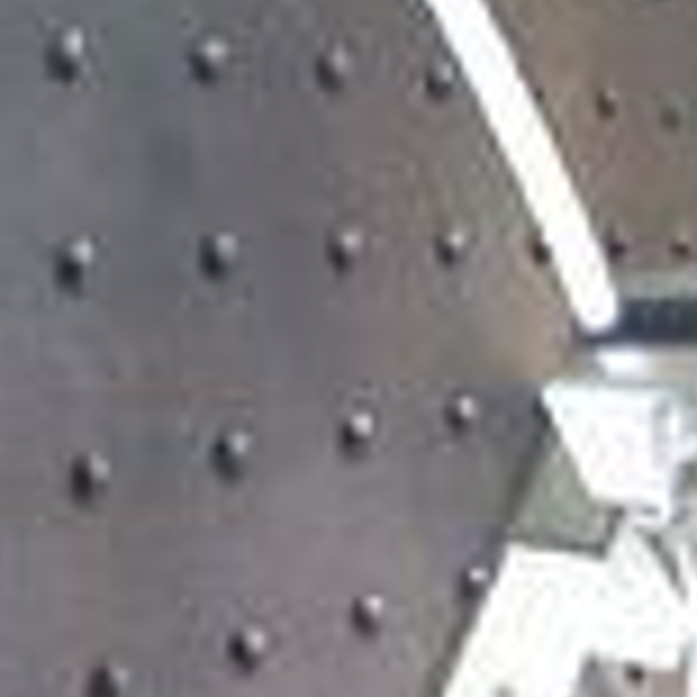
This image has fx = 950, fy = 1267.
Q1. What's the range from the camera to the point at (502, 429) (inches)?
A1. Looks like 7.4 in.

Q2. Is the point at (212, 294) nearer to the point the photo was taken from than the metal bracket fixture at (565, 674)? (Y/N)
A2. Y

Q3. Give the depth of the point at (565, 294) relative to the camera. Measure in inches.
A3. Its depth is about 7.8 in.

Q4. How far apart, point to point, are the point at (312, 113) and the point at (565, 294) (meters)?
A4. Just about 0.066 m.

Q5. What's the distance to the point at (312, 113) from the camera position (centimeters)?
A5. Estimated at 16.6 cm.

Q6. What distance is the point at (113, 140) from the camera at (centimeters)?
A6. Somewhere near 14.6 cm.

